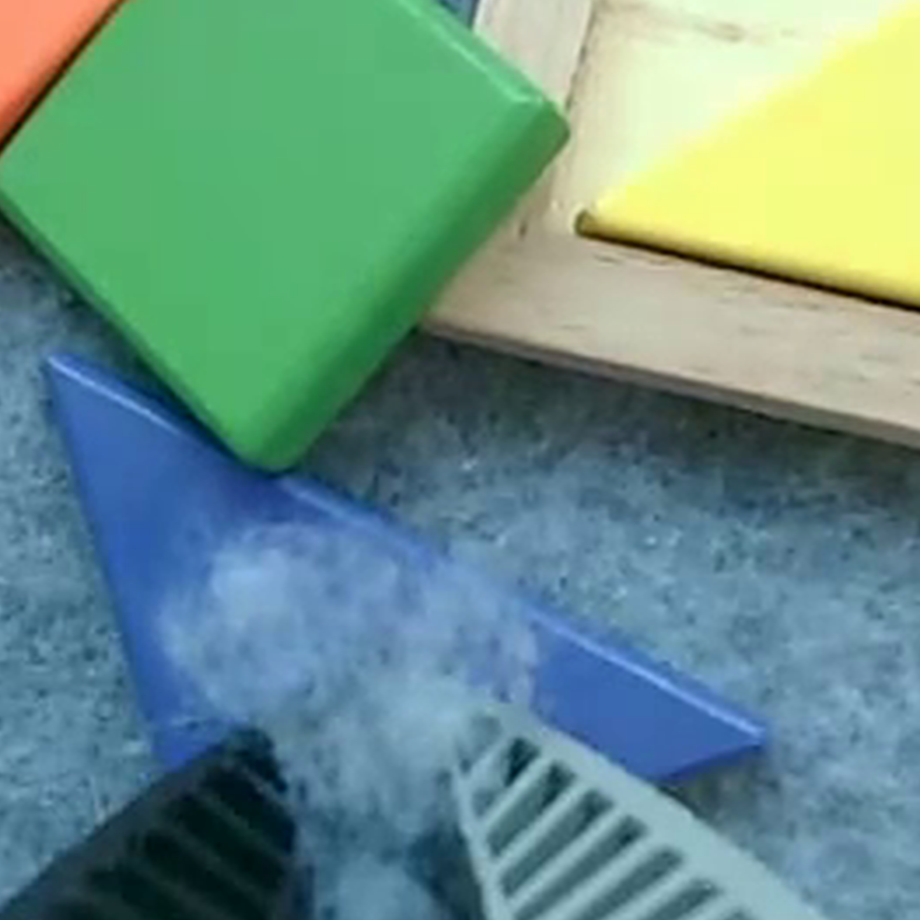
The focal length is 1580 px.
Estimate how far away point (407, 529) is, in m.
0.12
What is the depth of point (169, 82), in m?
0.12
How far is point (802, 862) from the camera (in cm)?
12.8
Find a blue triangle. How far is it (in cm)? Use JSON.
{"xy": [155, 480], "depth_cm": 12.4}
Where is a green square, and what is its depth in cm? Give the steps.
Location: (281, 148)
Endpoints: (100, 29), (430, 306)
Size in pixels = sqrt((430 - 100)**2 + (306 - 29)**2) = 431 px
True size ~ 3.5 cm
Depth = focal length * true size / size in pixels = 1580 * 3.5 / 431 = 12.8 cm
